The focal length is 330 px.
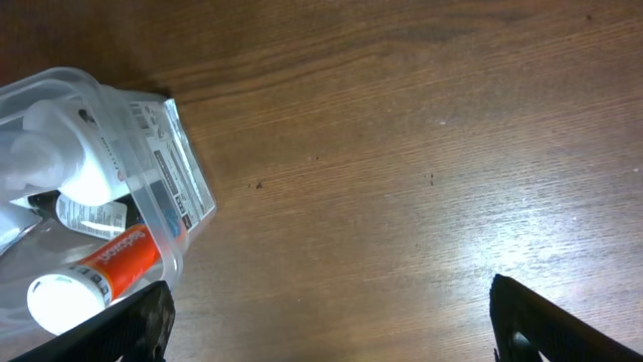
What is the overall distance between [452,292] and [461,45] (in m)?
0.205

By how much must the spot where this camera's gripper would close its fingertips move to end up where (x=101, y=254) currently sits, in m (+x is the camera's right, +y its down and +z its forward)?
(-0.114, 0.005, 0.076)

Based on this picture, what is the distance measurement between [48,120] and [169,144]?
0.239 feet

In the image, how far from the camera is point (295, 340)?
31.3 cm

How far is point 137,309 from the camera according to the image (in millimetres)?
79

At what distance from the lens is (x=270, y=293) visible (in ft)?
0.989

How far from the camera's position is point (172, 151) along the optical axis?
0.750 ft

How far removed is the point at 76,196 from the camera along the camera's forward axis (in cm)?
17.5

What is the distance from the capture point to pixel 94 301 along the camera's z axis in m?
0.152

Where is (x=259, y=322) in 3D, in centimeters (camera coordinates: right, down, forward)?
(-5.6, 13.6, 31.0)

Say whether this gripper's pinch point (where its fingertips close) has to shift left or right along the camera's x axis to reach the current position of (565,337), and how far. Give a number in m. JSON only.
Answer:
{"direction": "right", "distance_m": 0.051}

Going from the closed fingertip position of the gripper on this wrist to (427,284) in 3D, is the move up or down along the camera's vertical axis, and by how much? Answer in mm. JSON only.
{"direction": "down", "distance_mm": 57}

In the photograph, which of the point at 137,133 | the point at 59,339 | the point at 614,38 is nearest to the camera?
the point at 59,339

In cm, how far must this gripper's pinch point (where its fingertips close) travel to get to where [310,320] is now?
23.2

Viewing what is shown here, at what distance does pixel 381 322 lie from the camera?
0.301 metres

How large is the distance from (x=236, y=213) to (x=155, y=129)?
3.95 inches

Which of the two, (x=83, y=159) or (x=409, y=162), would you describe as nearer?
(x=83, y=159)

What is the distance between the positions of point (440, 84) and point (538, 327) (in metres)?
0.206

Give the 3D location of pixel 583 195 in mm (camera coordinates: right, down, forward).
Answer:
(212, 13, 258)

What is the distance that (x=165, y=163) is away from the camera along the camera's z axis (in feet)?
0.703

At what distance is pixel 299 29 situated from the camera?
24.3 cm

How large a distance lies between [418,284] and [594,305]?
15.3 cm

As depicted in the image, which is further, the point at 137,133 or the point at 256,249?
the point at 256,249

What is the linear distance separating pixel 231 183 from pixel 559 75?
0.266 metres

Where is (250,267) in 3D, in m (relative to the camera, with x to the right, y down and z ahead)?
(-0.062, 0.080, 0.296)

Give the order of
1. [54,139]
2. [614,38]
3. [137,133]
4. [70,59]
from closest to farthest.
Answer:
[54,139]
[137,133]
[614,38]
[70,59]

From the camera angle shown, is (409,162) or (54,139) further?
(409,162)
